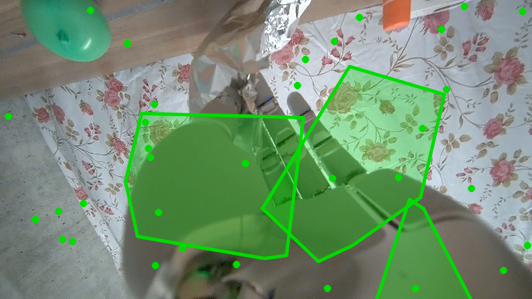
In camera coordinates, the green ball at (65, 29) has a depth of 19.3 cm.
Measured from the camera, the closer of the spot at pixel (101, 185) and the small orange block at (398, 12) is the small orange block at (398, 12).
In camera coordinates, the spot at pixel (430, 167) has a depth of 53.2 cm.
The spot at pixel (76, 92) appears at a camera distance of 63.2 cm.
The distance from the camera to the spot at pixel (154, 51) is 46.4 cm.
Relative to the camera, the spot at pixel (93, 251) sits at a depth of 88.6 cm.
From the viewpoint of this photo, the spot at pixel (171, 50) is 48.5 cm away.
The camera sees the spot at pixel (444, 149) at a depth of 51.3 cm.
